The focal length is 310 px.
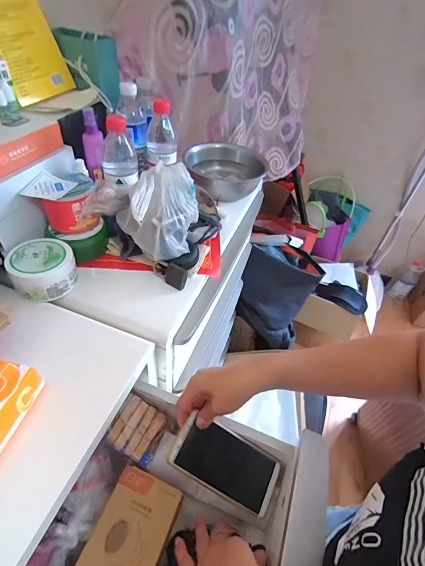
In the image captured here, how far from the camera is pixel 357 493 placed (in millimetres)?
1204

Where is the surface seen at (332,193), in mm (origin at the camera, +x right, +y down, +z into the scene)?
(646, -479, 1687)

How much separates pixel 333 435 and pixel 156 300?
120.1 cm

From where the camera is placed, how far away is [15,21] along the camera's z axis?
0.519 m

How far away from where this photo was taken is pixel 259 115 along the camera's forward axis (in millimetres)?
905

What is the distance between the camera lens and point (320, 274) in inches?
47.69

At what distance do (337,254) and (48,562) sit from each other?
5.370 ft

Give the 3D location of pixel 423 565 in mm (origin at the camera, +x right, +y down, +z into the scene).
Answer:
(135, 182, 202)

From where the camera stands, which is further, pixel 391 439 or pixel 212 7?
pixel 391 439

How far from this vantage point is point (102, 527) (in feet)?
1.236

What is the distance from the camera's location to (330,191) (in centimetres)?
174.5

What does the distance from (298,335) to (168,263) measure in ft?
3.983

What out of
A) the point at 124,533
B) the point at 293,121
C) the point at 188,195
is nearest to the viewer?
the point at 124,533

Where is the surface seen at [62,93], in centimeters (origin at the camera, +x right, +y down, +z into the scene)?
(-29.5, -37.1, 61.5)

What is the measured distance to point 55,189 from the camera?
1.644 ft

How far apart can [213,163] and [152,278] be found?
412 millimetres

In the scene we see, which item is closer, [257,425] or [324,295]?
[257,425]

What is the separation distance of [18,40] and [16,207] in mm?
287

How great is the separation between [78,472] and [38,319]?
8.58 inches

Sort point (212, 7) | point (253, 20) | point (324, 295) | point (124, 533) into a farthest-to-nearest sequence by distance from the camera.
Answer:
1. point (324, 295)
2. point (253, 20)
3. point (212, 7)
4. point (124, 533)

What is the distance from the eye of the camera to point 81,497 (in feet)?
1.315

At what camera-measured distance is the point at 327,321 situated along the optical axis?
55.34 inches

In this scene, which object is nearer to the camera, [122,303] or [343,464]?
[122,303]
